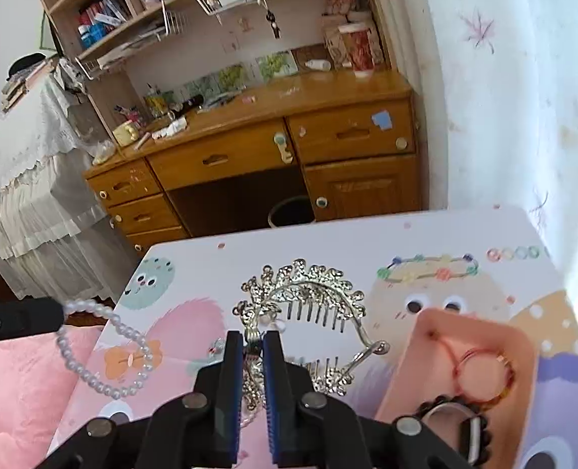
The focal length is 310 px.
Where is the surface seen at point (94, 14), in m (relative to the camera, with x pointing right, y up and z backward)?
(-0.777, 0.975, -0.874)

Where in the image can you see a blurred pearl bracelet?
(109, 350)

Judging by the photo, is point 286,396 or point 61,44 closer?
point 286,396

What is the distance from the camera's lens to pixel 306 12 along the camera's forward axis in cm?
99.8

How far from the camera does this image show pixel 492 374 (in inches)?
9.01

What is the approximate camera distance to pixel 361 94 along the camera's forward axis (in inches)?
28.69

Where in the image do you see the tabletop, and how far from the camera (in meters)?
(503, 234), 0.356 meters

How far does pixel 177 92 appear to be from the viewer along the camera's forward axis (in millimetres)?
1303

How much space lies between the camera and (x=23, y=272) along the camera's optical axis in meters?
1.404

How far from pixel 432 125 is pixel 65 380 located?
0.985 m

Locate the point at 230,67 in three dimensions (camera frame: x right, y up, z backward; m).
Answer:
(-0.235, 0.746, -1.212)

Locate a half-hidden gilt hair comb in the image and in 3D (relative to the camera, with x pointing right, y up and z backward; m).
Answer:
(311, 295), at (0.011, -0.029, -0.144)

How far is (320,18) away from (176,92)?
753 millimetres

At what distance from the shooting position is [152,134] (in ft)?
3.164

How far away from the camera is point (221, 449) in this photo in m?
0.061

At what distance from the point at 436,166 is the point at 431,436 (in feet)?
2.184

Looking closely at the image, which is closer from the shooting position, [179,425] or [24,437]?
[179,425]

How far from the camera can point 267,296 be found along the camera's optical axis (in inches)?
5.80

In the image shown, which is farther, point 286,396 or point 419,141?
point 419,141

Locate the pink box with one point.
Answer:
(524,366)

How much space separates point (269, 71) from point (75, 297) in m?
1.577
